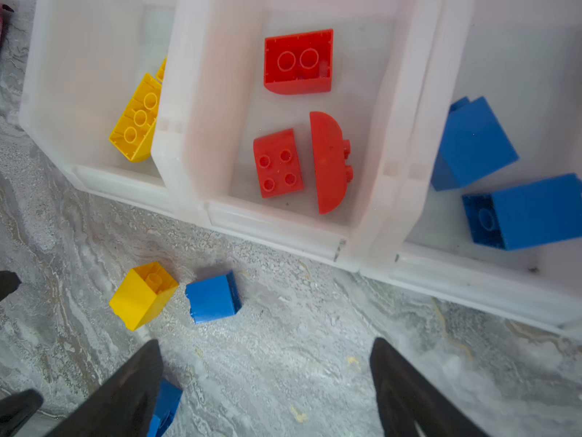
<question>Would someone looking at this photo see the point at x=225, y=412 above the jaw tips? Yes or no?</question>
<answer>No</answer>
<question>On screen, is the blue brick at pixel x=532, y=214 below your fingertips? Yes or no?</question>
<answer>No</answer>
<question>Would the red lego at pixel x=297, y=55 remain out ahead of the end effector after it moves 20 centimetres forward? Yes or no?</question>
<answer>No</answer>
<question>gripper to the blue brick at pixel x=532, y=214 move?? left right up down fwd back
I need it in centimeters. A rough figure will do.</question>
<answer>Right by 15 centimetres, up by 3 centimetres, forward by 5 centimetres</answer>
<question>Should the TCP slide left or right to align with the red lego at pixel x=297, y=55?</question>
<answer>Right</answer>
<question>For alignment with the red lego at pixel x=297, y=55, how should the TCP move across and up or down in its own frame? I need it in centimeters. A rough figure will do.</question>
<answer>Right by 3 centimetres, up by 10 centimetres</answer>
